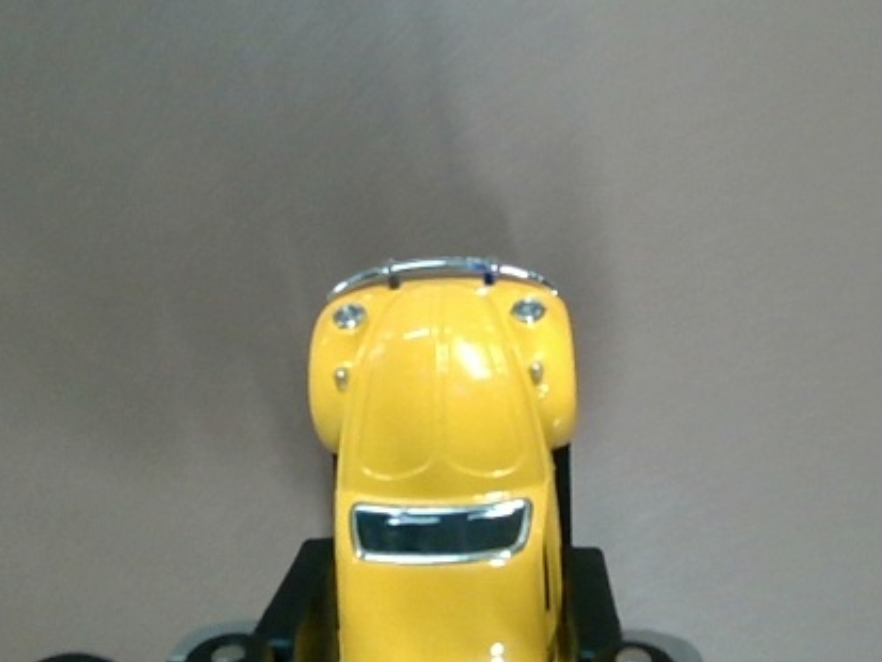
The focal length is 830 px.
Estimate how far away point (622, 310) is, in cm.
19.3
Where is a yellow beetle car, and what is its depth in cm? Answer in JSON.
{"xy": [443, 385], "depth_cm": 13.8}
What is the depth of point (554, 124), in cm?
18.8
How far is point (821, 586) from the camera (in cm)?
20.3
